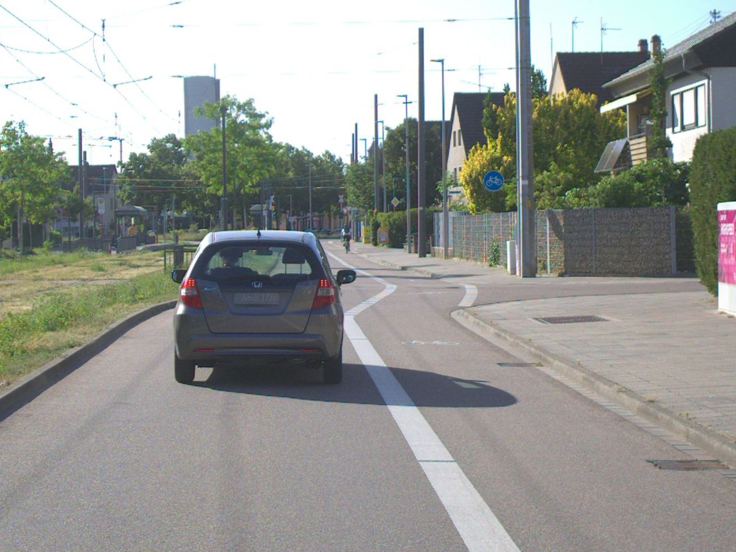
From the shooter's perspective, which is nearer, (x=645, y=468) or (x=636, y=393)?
(x=645, y=468)

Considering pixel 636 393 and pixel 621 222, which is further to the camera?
pixel 621 222

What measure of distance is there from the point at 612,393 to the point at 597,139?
204 ft

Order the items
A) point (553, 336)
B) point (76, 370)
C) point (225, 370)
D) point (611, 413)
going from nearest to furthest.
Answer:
1. point (611, 413)
2. point (225, 370)
3. point (76, 370)
4. point (553, 336)

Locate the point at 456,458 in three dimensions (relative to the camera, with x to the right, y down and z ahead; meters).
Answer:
(0.61, 1.26, 13.37)

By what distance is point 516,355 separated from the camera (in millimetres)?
23624

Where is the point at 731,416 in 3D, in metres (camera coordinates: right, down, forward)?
(2.86, 1.10, 15.21)

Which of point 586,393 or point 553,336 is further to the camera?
point 553,336

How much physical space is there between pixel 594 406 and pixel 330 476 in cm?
553

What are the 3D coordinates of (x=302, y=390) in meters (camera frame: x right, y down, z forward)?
(-0.64, 1.11, 18.64)

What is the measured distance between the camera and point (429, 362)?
883 inches

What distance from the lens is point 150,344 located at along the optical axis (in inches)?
989

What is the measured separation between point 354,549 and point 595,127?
71247mm

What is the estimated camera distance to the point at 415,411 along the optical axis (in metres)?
16.7

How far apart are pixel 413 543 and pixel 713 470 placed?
388cm

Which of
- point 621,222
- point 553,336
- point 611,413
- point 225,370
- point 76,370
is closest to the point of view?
point 611,413

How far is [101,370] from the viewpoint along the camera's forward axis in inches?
824

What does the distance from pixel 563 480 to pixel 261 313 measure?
19.9ft

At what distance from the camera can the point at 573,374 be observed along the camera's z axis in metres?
20.8

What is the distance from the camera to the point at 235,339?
17.8m

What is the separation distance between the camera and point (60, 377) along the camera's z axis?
61.6 feet

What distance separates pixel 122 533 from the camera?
10.1 m

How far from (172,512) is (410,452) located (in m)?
3.23
